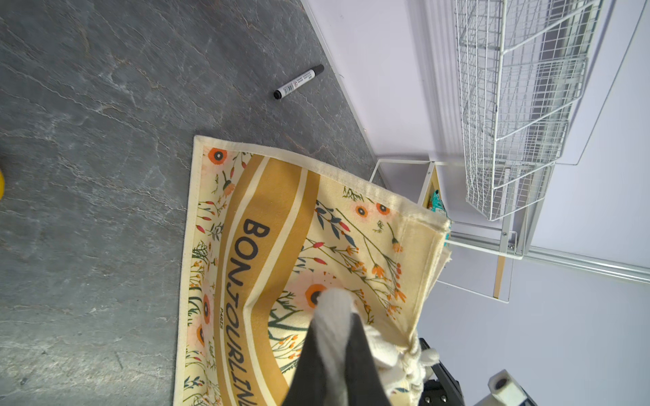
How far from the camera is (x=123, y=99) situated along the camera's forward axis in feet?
0.79

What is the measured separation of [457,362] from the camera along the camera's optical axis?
734mm

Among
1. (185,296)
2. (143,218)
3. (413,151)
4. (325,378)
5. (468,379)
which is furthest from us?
(468,379)

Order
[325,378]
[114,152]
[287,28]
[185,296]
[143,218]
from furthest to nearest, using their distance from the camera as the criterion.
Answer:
1. [287,28]
2. [185,296]
3. [143,218]
4. [114,152]
5. [325,378]

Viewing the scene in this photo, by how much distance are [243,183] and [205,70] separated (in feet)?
0.54

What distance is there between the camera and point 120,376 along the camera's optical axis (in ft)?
0.86

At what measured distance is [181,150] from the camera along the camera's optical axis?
286mm

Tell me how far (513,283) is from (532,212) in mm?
294

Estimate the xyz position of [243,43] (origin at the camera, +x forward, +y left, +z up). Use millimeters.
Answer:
(335, 125, 216)

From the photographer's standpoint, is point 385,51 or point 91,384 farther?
point 385,51

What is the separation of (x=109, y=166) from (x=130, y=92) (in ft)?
0.25

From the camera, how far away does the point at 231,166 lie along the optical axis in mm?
287

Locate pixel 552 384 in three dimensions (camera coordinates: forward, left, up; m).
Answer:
(0.620, -0.609, -0.471)

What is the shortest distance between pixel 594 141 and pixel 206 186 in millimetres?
656

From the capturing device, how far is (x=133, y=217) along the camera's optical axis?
10.10 inches

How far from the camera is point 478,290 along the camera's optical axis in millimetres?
796

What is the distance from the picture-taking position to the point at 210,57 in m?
0.30

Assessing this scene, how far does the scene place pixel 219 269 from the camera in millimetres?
252

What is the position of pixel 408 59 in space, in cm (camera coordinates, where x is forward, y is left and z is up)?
(44.9, -15.7, 26.0)

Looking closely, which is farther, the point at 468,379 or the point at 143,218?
the point at 468,379

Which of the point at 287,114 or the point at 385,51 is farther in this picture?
the point at 385,51

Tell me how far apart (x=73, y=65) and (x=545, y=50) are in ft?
1.90

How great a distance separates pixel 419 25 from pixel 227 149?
1.237 ft
